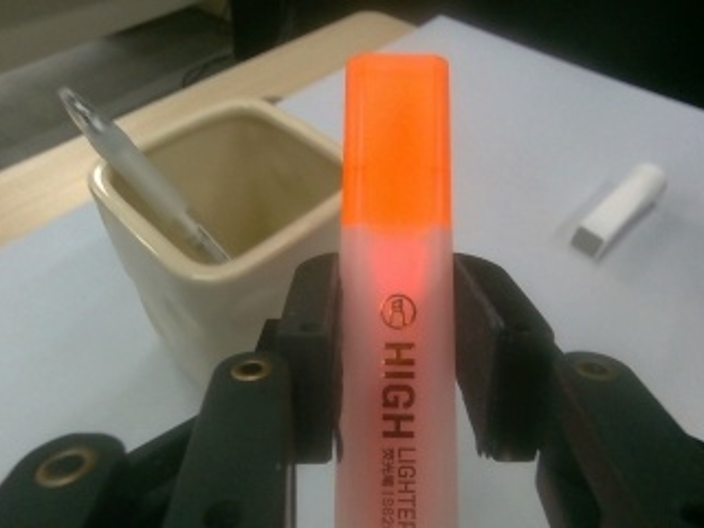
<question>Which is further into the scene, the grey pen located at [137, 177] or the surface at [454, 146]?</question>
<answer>surface at [454, 146]</answer>
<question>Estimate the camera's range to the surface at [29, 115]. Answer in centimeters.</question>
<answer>145.3</answer>
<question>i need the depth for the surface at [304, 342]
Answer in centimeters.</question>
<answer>6.9</answer>
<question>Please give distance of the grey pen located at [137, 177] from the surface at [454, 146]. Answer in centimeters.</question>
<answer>26.1</answer>
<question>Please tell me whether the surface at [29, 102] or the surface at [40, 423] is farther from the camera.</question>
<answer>surface at [29, 102]</answer>
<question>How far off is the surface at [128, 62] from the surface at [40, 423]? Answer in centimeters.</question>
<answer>181.2</answer>
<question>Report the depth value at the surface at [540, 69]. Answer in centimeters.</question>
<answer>46.1</answer>
